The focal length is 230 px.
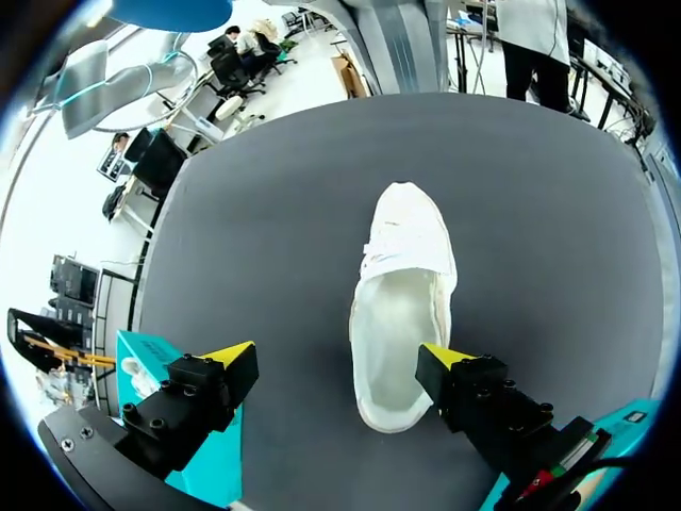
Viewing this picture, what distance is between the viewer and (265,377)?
0.311m

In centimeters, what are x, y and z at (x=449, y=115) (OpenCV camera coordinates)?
(22.2, -29.1, 34.0)

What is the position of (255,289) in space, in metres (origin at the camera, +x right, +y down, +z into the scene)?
(-0.143, 0.048, 0.368)

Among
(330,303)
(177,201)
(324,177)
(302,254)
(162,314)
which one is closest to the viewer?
(330,303)

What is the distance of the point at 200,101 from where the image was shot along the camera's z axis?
7.421 feet

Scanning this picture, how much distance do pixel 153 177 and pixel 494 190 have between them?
2.041 m

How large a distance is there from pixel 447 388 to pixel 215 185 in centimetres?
65.3

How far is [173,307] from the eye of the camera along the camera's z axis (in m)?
0.453

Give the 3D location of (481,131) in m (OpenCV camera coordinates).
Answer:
(0.267, -0.243, 0.306)

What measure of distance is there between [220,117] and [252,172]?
79.18 inches

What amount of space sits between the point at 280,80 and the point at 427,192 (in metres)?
3.398

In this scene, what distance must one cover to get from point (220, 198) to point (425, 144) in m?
0.480

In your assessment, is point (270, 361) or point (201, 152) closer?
point (270, 361)

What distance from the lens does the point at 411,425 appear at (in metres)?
0.140

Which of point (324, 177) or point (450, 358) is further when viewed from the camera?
point (324, 177)

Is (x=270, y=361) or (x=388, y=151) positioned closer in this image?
(x=270, y=361)

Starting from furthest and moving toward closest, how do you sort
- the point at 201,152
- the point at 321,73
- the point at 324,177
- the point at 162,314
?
1. the point at 321,73
2. the point at 201,152
3. the point at 162,314
4. the point at 324,177

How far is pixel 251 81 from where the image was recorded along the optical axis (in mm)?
2413

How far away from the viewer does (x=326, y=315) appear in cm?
30.9

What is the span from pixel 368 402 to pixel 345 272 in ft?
0.618

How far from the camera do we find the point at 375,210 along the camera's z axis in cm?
33.3

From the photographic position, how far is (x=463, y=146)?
311 millimetres

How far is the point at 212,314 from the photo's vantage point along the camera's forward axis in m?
0.390
